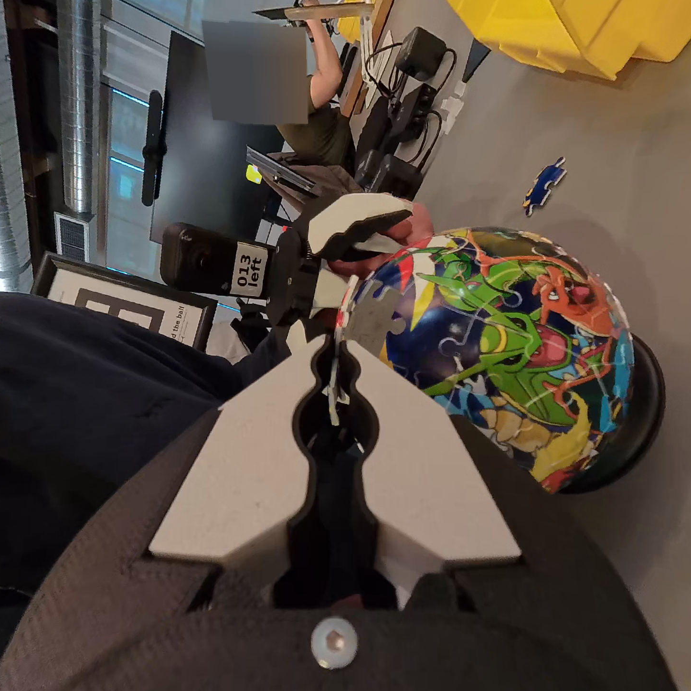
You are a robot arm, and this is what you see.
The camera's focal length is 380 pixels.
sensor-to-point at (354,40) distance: 65.4 inches.
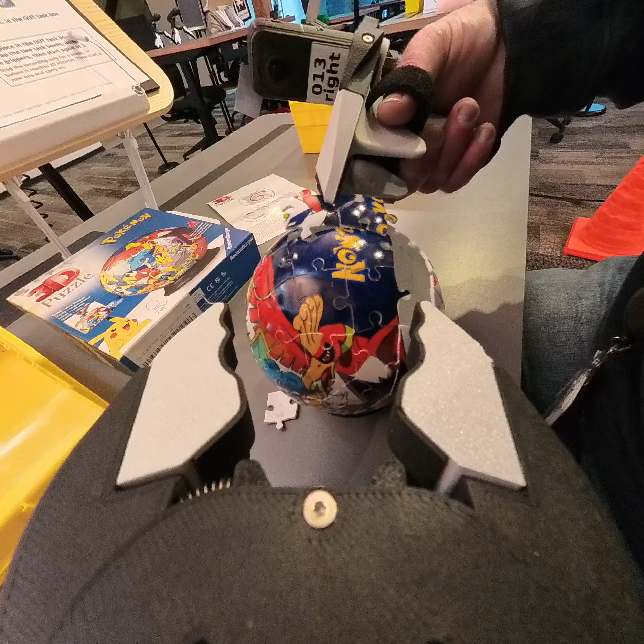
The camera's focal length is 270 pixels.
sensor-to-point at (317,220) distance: 5.7 inches.
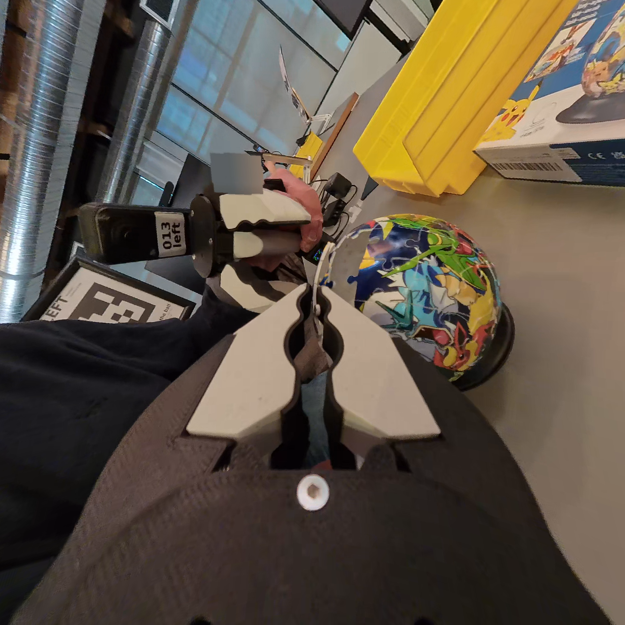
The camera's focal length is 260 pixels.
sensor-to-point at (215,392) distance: 2.9 inches.
